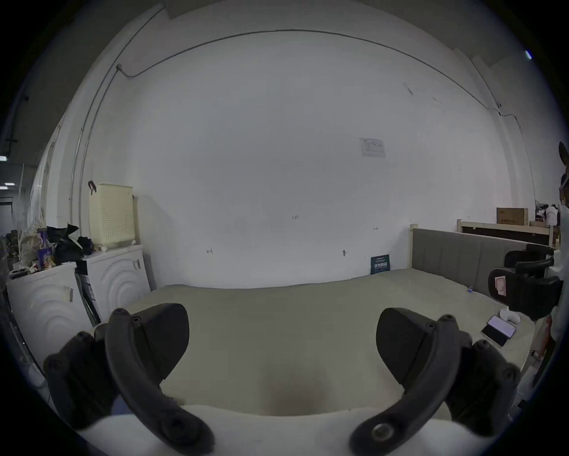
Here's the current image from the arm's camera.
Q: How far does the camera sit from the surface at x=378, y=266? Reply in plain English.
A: The camera is separated from the surface at x=378, y=266 by 1158 mm.
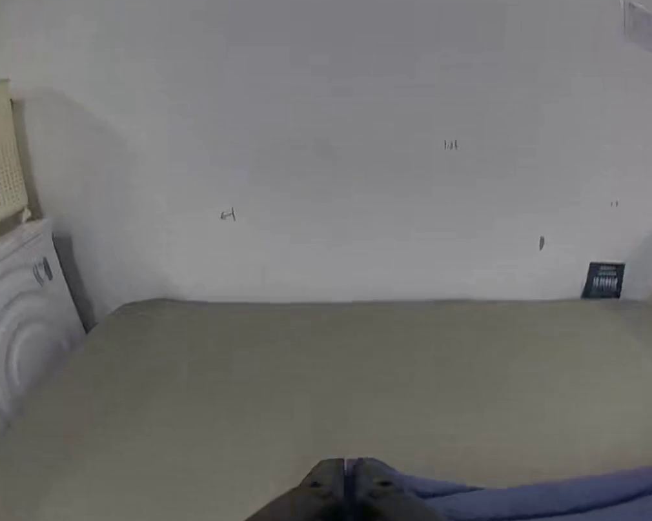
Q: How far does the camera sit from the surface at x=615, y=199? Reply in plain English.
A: The camera is separated from the surface at x=615, y=199 by 959 mm.
